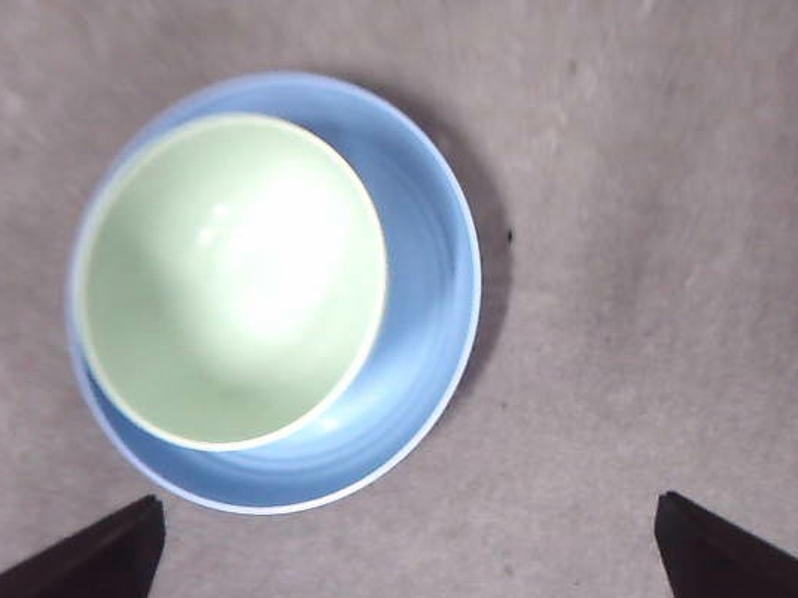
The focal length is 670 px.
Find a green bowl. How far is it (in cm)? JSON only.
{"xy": [230, 281], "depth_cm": 32.9}
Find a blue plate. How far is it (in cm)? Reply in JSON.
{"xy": [402, 390], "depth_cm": 30.3}
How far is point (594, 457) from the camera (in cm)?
28.9
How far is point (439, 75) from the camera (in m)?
0.32
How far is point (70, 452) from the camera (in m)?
0.35
